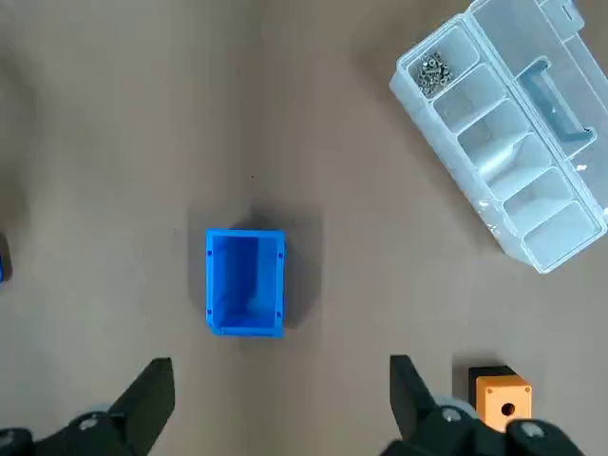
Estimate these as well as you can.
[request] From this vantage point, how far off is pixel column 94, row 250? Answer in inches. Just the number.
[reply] 24.2
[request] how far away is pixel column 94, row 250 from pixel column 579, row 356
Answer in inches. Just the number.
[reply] 33.1
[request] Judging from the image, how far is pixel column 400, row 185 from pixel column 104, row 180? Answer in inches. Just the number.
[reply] 19.1
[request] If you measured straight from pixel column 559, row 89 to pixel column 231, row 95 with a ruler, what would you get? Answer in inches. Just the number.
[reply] 19.5
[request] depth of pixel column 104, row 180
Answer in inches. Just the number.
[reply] 23.7
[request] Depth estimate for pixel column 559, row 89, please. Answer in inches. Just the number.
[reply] 21.3
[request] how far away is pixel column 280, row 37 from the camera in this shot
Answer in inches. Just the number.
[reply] 22.4
